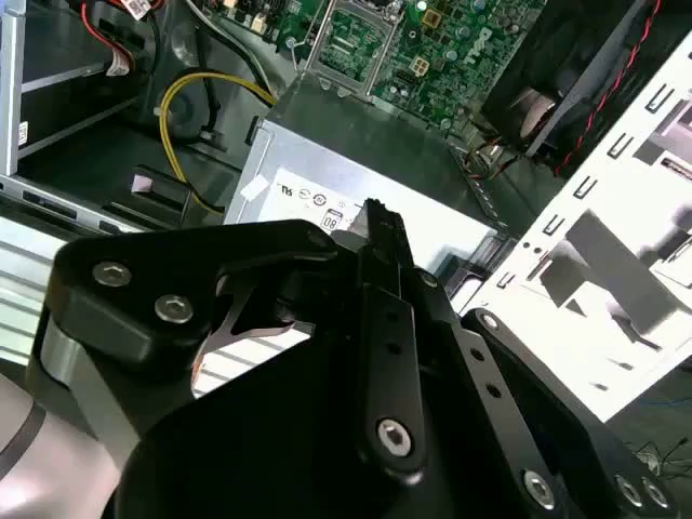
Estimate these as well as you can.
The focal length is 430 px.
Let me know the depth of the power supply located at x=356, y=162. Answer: 8 inches.
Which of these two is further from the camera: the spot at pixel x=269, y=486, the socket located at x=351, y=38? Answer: The socket located at x=351, y=38.
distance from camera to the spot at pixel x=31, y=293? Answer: 10 inches.
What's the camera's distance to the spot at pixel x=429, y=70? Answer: 12 inches.
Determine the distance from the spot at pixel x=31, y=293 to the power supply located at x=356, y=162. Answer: 8 inches.
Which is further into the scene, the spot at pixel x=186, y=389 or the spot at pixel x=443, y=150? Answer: The spot at pixel x=443, y=150.
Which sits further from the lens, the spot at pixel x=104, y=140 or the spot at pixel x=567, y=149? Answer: The spot at pixel x=104, y=140.
